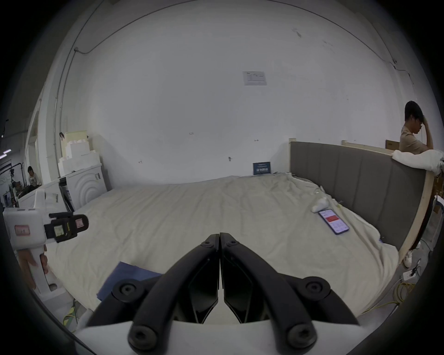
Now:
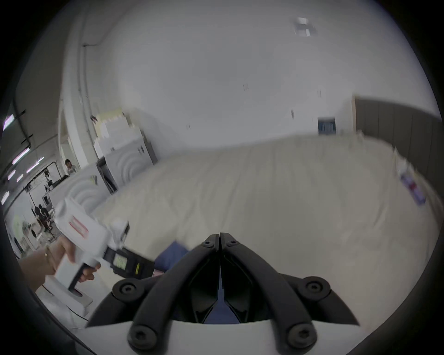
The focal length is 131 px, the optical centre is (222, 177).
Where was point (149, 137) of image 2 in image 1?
[106, 165]
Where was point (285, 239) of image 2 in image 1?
hidden
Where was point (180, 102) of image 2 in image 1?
[136, 138]
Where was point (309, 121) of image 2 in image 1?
[245, 166]
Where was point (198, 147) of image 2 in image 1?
[148, 181]
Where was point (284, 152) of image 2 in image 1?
[212, 195]
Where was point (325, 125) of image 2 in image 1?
[260, 168]
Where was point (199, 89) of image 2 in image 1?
[154, 129]
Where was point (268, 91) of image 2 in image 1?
[211, 138]
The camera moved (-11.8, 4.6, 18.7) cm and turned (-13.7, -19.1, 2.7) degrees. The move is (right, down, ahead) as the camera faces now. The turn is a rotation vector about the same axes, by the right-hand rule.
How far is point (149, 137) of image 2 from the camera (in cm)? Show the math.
Match in image 1: (106, 165)
Lens distortion: too large to triangulate
Estimated depth ≈ 146.5 cm
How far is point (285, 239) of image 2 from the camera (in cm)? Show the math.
Match in image 1: hidden, so can't triangulate
Estimated depth ≈ 26.3 cm
